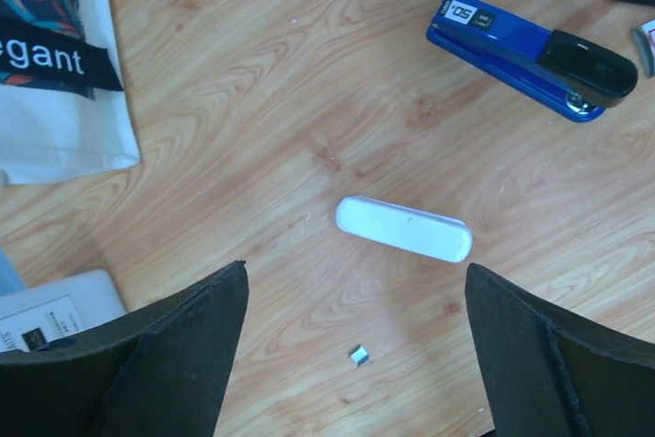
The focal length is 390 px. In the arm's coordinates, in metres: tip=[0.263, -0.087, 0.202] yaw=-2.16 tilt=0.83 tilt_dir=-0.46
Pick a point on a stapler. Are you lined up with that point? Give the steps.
Stapler: at (572, 75)
Going straight down, the gripper lands at: (382, 231)
Offset right in the picture ≈ 0.126 m
Offset up in the picture ≈ 0.108 m
Picture right, in the arm's axes = (cos(yaw), sin(yaw)) = (cos(-2.16), sin(-2.16)) = (-0.556, -0.831)
Picture up, in the arm's axes = (-sin(yaw), cos(yaw)) = (0.831, -0.556)
Move = offset right * picture right + offset up * picture up = 0.126 * (-0.556, -0.831) + 0.108 * (0.831, -0.556) = (0.020, -0.165) m
Target = tip + move = (0.263, -0.087) + (0.020, -0.165) = (0.283, -0.252) m
Length of the move = sqrt(0.020^2 + (-0.165)^2) = 0.166 m
Lined up (within 0.02 m)? 0.166 >= 0.02, so no
